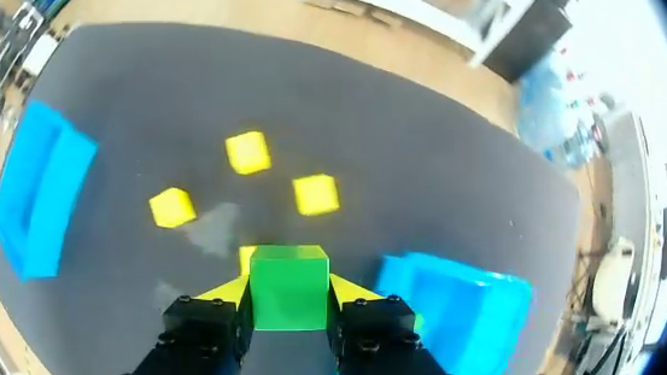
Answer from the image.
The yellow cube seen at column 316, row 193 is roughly 1.5 inches across.
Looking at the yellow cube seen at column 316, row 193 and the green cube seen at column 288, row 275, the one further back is the yellow cube.
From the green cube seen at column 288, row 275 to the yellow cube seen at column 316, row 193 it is 5.1 inches.
